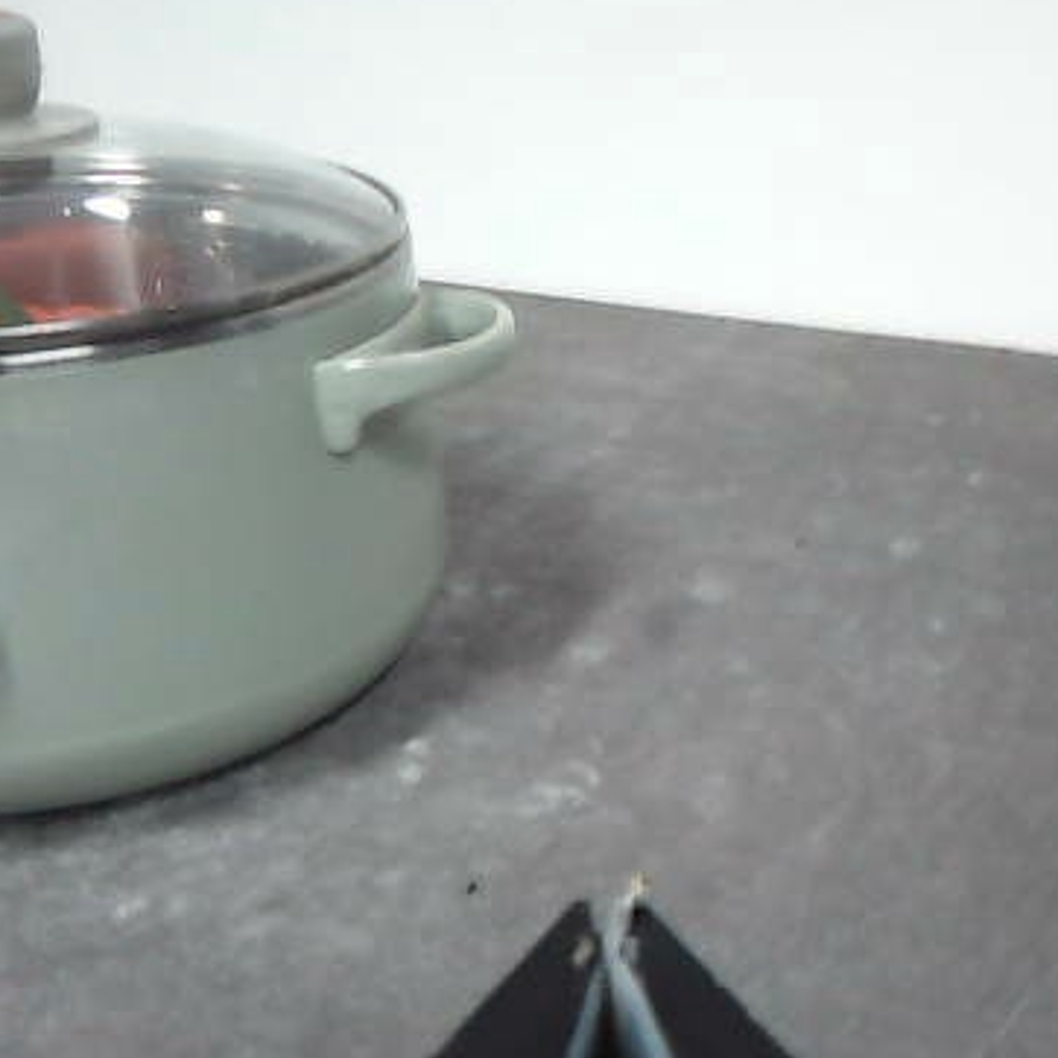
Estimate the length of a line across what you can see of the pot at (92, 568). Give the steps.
True size ~ 19.4 cm
Edges: (81, 109), (81, 805)
Apparent size = 805 - 109 = 696 px
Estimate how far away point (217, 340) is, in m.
0.313
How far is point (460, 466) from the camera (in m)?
0.589
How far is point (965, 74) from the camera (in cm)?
68.1
